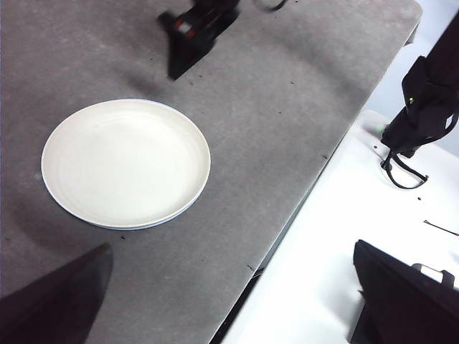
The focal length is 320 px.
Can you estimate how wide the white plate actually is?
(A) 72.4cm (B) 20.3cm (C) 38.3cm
(B)
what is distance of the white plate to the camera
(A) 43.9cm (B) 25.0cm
(A)
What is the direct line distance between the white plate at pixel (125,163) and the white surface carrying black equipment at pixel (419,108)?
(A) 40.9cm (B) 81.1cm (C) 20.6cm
(A)
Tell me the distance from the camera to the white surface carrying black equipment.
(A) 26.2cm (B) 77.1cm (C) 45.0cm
(C)
